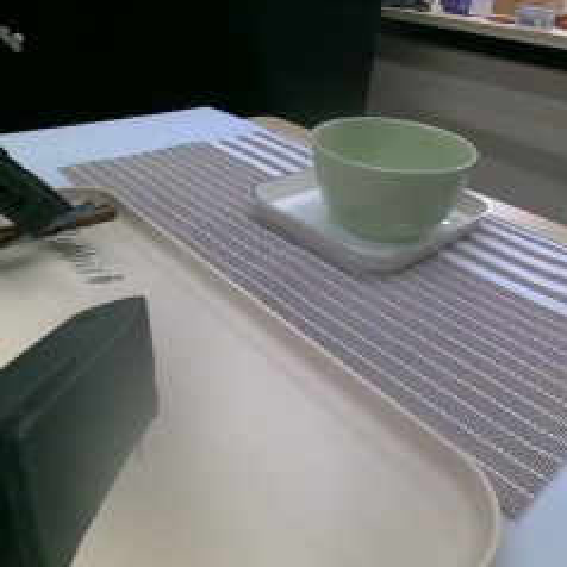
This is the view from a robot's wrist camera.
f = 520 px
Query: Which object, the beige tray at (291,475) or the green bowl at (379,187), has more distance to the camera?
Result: The more distant is the green bowl.
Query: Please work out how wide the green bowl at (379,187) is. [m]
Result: 0.100 meters or so.
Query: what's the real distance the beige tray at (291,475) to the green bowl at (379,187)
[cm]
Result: 19.2 centimeters
